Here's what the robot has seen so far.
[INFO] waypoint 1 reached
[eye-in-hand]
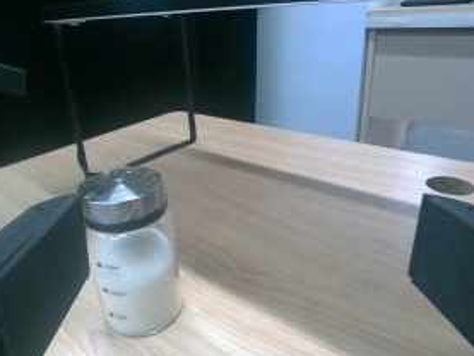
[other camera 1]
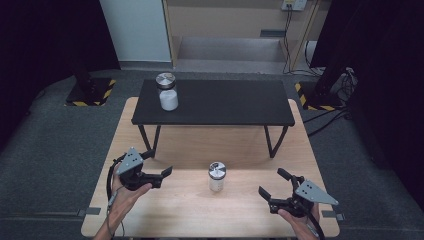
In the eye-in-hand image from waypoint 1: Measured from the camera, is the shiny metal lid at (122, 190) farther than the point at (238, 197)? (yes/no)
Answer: No
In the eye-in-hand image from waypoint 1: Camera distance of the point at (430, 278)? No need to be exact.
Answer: 9 cm
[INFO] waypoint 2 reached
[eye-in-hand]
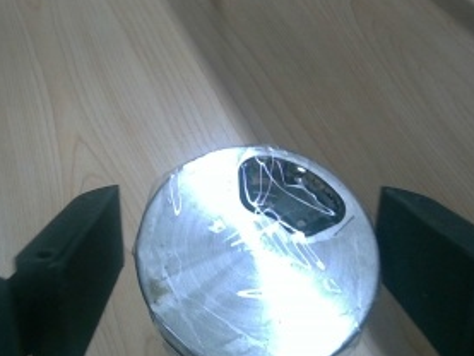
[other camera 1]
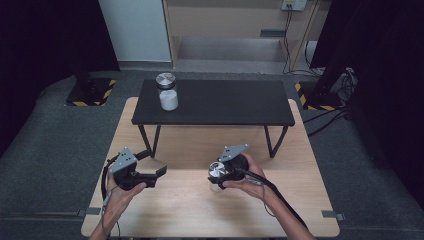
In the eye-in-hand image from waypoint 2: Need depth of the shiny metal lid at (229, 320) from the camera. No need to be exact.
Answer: 8 cm
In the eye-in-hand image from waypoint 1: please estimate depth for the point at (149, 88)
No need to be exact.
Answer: 111 cm
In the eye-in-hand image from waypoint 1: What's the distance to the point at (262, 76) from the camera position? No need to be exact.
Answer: 218 cm
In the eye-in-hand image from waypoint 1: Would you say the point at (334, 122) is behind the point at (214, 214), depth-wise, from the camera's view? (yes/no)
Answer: Yes
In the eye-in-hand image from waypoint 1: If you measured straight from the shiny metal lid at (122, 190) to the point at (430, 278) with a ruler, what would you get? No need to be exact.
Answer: 23 cm
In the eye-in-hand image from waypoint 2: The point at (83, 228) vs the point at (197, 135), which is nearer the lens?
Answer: The point at (83, 228)
